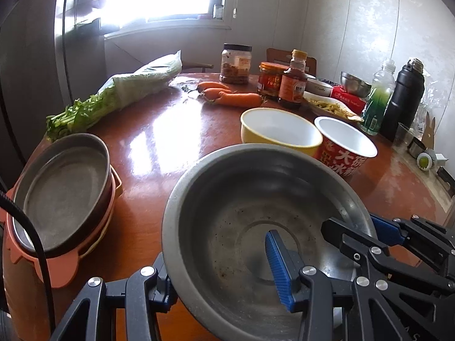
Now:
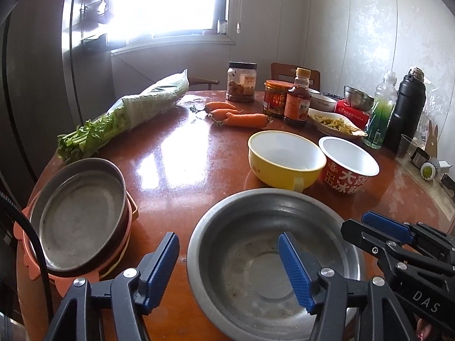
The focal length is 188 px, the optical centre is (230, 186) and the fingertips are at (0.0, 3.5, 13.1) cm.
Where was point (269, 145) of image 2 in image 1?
[262, 122]
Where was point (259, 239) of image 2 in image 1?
[253, 205]
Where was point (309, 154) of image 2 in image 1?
[305, 132]
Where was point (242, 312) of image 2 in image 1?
[233, 297]
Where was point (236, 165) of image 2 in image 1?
[228, 143]
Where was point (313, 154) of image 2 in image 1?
[309, 132]
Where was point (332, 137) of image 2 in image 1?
[329, 118]
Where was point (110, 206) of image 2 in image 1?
[93, 182]
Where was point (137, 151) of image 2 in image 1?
[126, 130]
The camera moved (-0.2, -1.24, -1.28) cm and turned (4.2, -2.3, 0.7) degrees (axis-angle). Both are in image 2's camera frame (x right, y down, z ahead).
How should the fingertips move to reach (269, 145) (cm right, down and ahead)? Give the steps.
In image 1: (262, 122)
Lens distortion: small
Corrected for the turn = (262, 122) rotated by (-4.2, 2.3, -0.7) degrees = (268, 136)
Disparity in y = 136 - 145 = -9 px, too small to triangulate
Depth ≈ 28.8 cm
Right of the camera ≈ 6.2 cm
Down from the camera ≈ -6.4 cm
Offset = (right, down, depth) - fingertips = (6.2, -6.4, 28.8) - (0.0, 3.5, 13.1) = (6.2, -9.9, 15.7) cm
Between the fingers? no
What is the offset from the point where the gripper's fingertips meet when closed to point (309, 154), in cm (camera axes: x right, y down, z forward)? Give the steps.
In image 1: (305, 132)
Lens distortion: small
Corrected for the turn = (305, 132) rotated by (-4.2, 2.3, -0.7) degrees = (312, 145)
Disparity in y = 145 - 154 = -9 px, too small to triangulate
Depth ≈ 26.8 cm
Right of the camera ≈ 12.2 cm
Down from the camera ≈ -4.8 cm
Offset = (right, down, depth) - fingertips = (12.2, -4.8, 26.8) - (0.0, 3.5, 13.1) = (12.2, -8.3, 13.7) cm
Between the fingers? no
